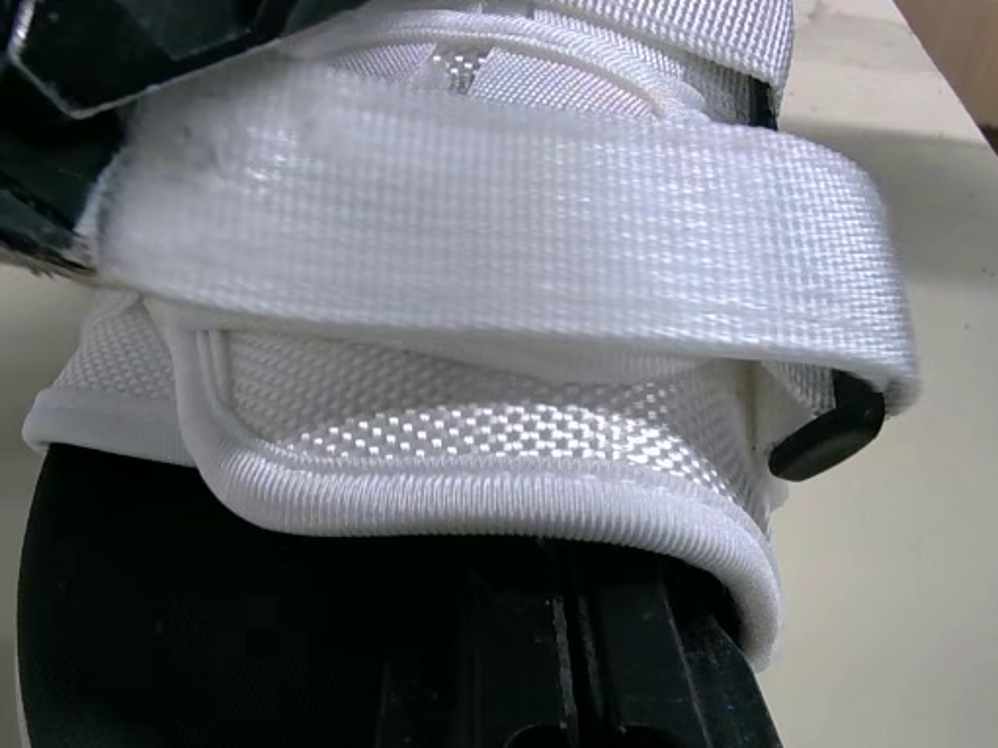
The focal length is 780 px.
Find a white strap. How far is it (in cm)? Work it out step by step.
Location: (293, 196)
Opposite edges: (117, 174), (901, 288)
Size in pixels = sqrt((901 - 117)^2 + (288 - 174)^2) = 792 px
Actual size ≈ 6.9 cm
Distance = focal length * actual size / size in pixels = 780 * 6.9 / 792 = 6.8 cm
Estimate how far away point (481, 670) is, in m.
0.059
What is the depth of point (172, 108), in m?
0.061
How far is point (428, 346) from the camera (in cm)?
6.4
